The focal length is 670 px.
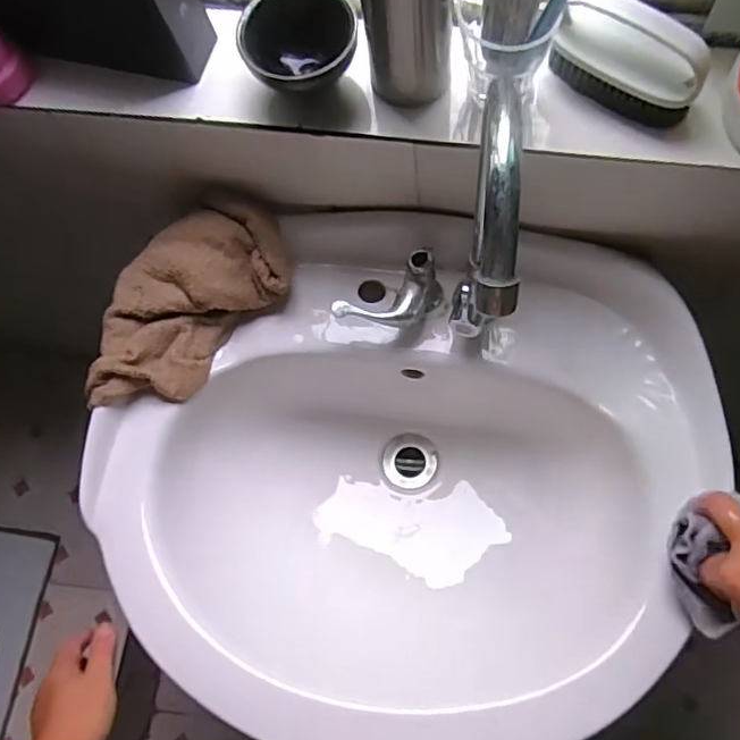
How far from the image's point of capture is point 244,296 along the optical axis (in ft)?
2.029

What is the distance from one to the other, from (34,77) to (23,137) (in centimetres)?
77.1

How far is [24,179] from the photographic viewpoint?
4.177ft

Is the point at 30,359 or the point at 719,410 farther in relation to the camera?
the point at 30,359

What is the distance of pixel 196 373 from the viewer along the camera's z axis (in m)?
0.626

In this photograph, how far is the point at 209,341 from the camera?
0.635 meters

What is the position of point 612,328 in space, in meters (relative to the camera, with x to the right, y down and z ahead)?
(0.222, -0.038, 0.599)

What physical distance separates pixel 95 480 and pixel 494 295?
422 mm

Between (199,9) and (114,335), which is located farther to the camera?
(114,335)

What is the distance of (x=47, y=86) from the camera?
0.579m

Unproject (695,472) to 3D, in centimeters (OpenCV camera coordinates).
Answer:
(27.5, 8.7, 54.9)

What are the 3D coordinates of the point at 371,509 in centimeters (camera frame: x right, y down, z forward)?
(0.3, 12.1, 58.2)

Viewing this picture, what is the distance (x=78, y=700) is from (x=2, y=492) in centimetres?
89.3

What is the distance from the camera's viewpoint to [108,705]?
0.510m

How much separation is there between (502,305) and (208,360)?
36.4 centimetres

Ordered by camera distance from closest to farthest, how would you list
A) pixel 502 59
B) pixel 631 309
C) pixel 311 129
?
pixel 502 59
pixel 311 129
pixel 631 309

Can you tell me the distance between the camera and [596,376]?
601 mm

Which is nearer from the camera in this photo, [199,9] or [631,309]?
[199,9]

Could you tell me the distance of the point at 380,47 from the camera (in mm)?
486

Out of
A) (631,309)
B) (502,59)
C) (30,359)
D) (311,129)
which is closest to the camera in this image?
(502,59)

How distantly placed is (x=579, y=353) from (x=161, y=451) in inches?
15.31

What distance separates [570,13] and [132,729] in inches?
51.01

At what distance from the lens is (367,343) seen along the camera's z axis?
62.9 cm
